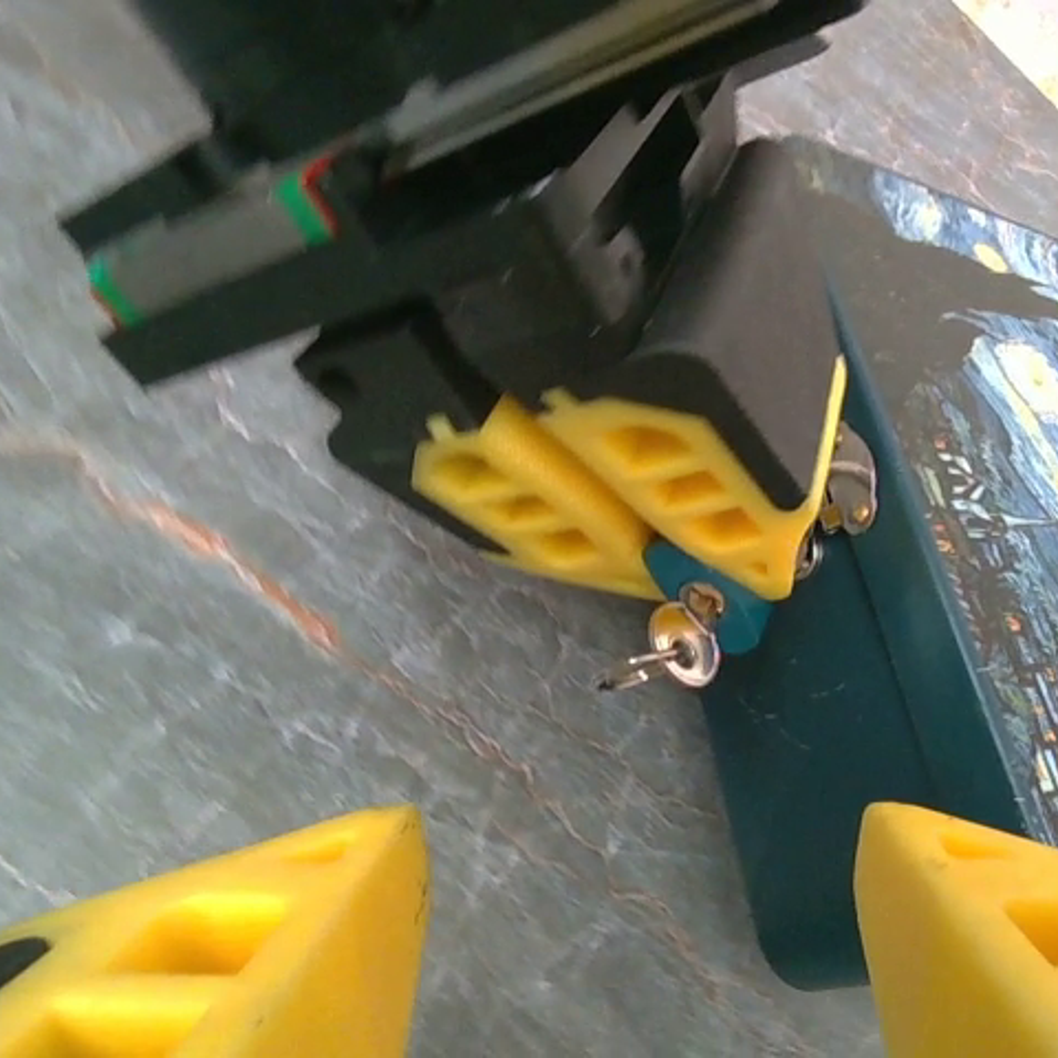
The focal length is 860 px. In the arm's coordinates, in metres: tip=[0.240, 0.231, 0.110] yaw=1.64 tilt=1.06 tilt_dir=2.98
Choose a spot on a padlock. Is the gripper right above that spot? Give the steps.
Padlock: pixel (704, 613)
Going straight down, the gripper lands at: (461, 944)
Offset right in the picture ≈ 0.022 m
Offset up in the picture ≈ 0.045 m
Picture right, in the arm's axes = (cos(yaw), sin(yaw)) = (cos(1.64), sin(1.64)) = (-0.069, 0.998)
Picture up, in the arm's axes = (-sin(yaw), cos(yaw)) = (-0.998, -0.069)
Move = offset right × picture right + offset up × picture up = 0.022 × (-0.069, 0.998) + 0.045 × (-0.998, -0.069) = (-0.046, 0.019) m
New position = tip + move = (0.240, 0.231) + (-0.046, 0.019) = (0.194, 0.250) m
Length of the move = √((-0.046)² + 0.019²) = 0.050 m
Lined up (within 0.02 m)? 0.050 ≥ 0.02, so no
